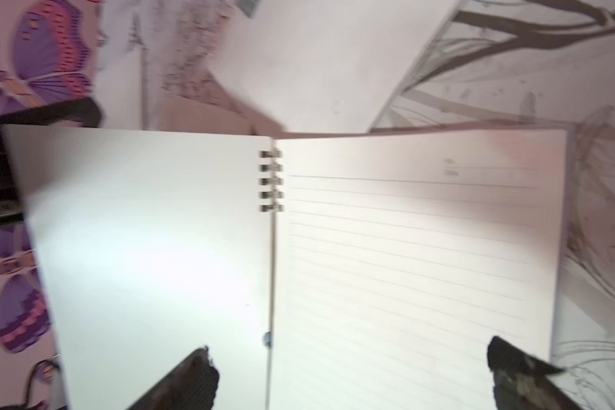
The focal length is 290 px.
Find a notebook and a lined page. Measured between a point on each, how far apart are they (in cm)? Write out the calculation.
Notebook: at (345, 261), depth ≈ 19.8 cm
Lined page: at (419, 223), depth ≈ 17.0 cm
Gap in the image plane ≈ 5.1 cm
Depth gap = 19.8 - 17.0 = 2.8 cm
Total distance = sqrt(gap in the image plane^2 + depth gap^2) = sqrt(5.1^2 + 2.8^2) = 5.8 cm
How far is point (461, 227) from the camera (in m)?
0.16
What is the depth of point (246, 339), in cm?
23.8
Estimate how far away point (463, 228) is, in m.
0.16
